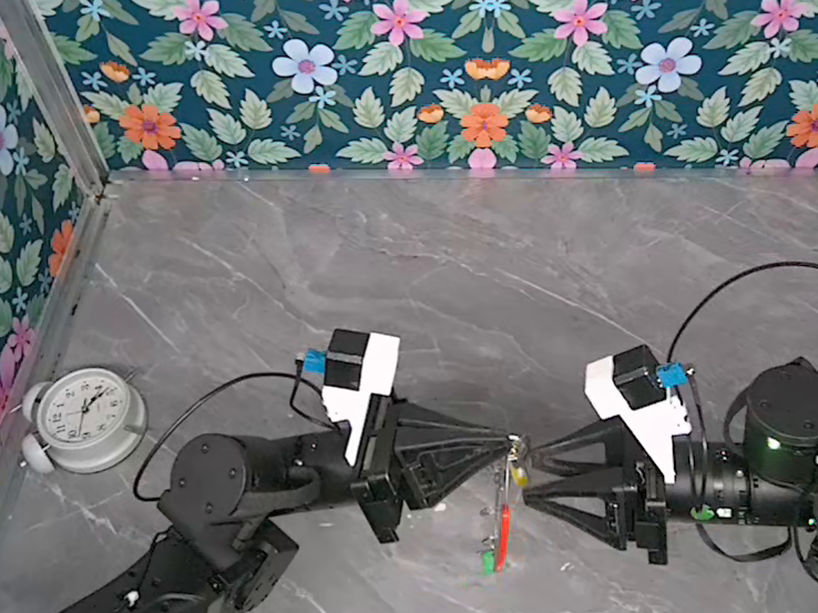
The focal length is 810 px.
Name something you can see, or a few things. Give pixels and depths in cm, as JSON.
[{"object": "white alarm clock", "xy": [78, 420], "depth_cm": 92.7}]
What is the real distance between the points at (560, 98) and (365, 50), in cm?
28.6
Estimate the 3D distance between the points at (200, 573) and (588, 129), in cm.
85.4
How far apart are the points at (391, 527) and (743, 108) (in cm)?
87.7
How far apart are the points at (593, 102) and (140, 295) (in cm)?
68.8
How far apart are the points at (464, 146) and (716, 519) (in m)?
0.770
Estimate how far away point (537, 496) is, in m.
0.591
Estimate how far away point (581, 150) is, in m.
1.239
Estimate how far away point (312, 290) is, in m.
1.100
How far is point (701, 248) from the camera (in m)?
1.150
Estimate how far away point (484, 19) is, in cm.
106.7
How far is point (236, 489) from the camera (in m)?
0.523
